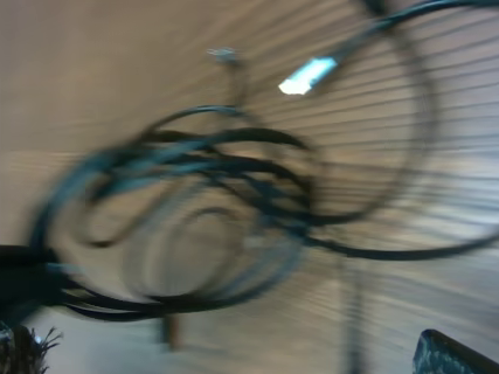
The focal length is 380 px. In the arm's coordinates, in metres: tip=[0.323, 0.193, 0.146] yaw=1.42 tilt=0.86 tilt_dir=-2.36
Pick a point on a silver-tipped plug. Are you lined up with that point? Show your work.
Silver-tipped plug: at (300, 82)
Spot straight below the gripper: (426, 280)
Offset right in the picture ≈ -0.081 m
Offset up in the picture ≈ 0.131 m
Picture right, in the arm's axes = (cos(yaw), sin(yaw)) = (cos(1.42), sin(1.42)) = (0.150, 0.989)
Picture up, in the arm's axes = (-sin(yaw), cos(yaw)) = (-0.989, 0.150)
Move = offset right · picture right + offset up · picture up = -0.081 · (0.150, 0.989) + 0.131 · (-0.989, 0.150) = (-0.142, -0.060) m
New position = tip + move = (0.323, 0.193) + (-0.142, -0.060) = (0.181, 0.133) m
Length of the move = √((-0.142)² + (-0.060)²) = 0.154 m
Lined up (within 0.02 m)? 0.154 ≥ 0.02, so no
